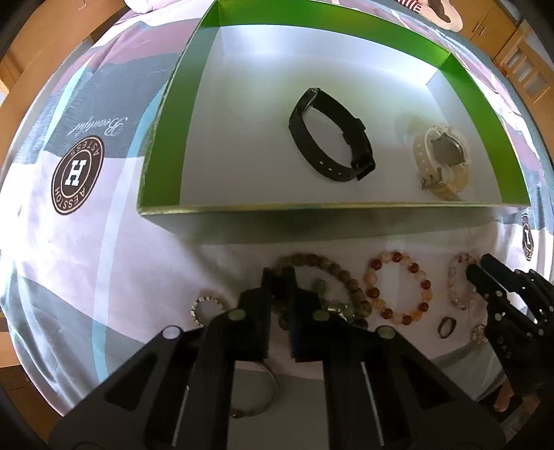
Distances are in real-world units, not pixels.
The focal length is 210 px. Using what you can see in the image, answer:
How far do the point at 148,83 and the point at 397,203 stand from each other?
24.3 centimetres

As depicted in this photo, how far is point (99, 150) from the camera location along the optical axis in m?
0.138

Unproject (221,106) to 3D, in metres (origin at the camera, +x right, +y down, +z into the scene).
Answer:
(-0.045, -0.093, 0.153)

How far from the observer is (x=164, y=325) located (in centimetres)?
11.2

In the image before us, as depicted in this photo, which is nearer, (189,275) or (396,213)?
(396,213)

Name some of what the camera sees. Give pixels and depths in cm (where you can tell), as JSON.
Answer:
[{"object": "cream watch", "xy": [443, 156], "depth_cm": 14.9}, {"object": "silver bangle", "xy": [263, 398]}, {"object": "black watch", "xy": [332, 138], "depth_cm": 15.3}, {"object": "small dark ring", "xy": [447, 325]}, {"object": "red-orange bead bracelet", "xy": [398, 287]}, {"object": "green box", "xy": [166, 138], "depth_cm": 7.5}]

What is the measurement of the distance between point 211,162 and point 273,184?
0.046m

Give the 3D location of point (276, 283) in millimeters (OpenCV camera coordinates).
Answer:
(0, 37, 119)

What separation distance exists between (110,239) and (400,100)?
0.988ft

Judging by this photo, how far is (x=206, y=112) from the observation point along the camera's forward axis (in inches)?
5.87

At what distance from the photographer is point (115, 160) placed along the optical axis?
137mm

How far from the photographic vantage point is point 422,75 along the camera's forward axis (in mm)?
181

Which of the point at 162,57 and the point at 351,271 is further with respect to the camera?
the point at 162,57

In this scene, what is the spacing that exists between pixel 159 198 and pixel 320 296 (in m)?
0.104

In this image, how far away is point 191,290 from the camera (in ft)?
0.393

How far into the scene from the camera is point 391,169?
0.152 m

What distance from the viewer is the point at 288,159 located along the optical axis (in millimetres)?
145

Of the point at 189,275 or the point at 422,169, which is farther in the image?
the point at 422,169
